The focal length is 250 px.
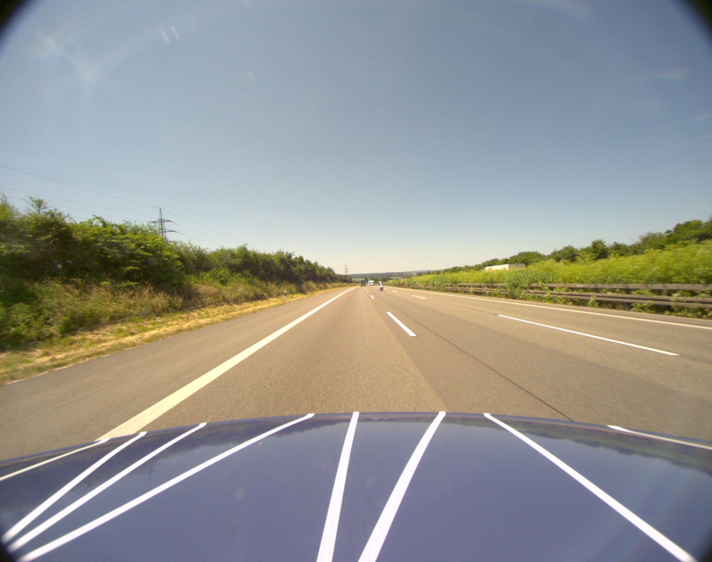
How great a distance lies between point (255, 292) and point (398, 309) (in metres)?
14.6

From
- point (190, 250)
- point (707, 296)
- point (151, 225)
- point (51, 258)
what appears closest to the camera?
point (707, 296)

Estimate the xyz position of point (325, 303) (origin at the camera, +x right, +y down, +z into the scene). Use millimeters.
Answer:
(-2574, 1893, 21256)

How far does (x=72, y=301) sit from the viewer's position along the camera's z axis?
8.77 meters

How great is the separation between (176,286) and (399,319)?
13776mm

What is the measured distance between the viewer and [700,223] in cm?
2705

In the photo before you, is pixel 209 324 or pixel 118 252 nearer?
pixel 209 324

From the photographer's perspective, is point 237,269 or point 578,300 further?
point 237,269

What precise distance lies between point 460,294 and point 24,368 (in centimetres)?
2690

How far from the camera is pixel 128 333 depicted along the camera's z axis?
9016mm

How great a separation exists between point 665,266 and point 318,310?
14956mm

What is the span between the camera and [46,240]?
31.9 feet

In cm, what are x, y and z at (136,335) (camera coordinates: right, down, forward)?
(-802, 202, 928)

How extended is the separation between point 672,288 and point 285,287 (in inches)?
1282

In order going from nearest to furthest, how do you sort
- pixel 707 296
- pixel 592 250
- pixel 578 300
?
1. pixel 707 296
2. pixel 578 300
3. pixel 592 250

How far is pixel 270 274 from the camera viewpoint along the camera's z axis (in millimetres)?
36143

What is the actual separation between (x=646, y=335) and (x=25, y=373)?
15.1 meters

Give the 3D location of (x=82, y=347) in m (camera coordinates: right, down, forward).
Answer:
(-8.11, 1.99, 7.54)

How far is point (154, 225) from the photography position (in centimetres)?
1723

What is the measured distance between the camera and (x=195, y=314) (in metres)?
13.8

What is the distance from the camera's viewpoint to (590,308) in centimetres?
1127

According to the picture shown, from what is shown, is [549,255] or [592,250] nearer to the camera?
[592,250]

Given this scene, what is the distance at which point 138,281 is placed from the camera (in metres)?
14.6
